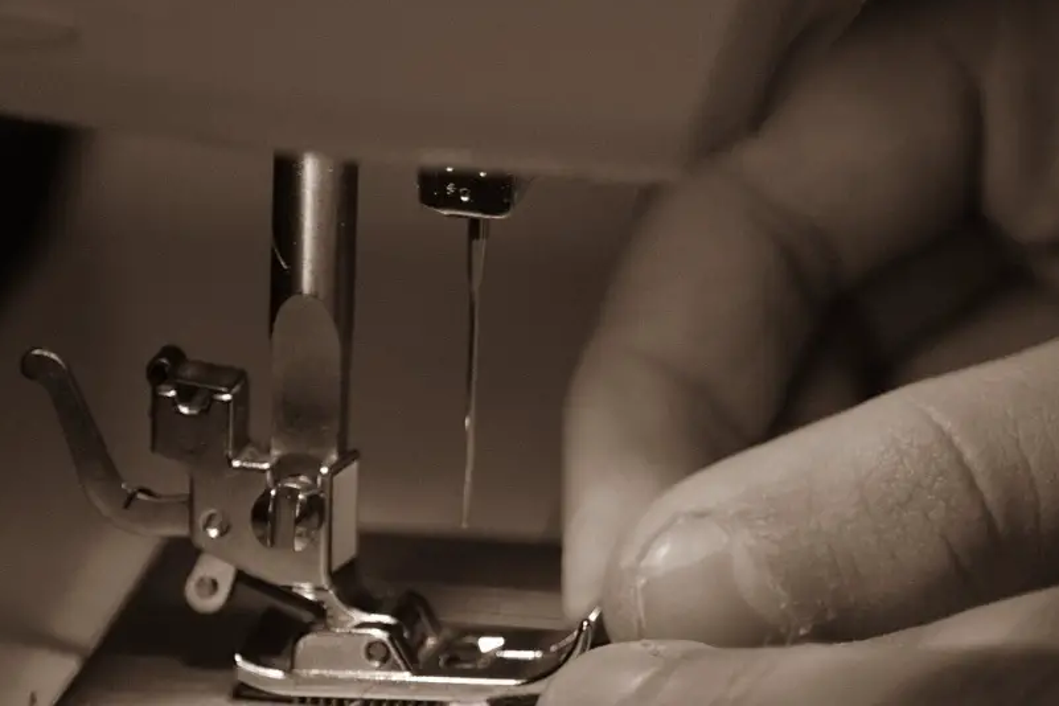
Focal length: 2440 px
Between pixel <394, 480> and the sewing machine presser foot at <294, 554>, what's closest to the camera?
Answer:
the sewing machine presser foot at <294, 554>
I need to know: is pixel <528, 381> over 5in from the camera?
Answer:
yes
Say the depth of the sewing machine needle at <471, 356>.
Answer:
23.3cm
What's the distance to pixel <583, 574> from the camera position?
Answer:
18.6cm
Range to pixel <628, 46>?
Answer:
15.8cm
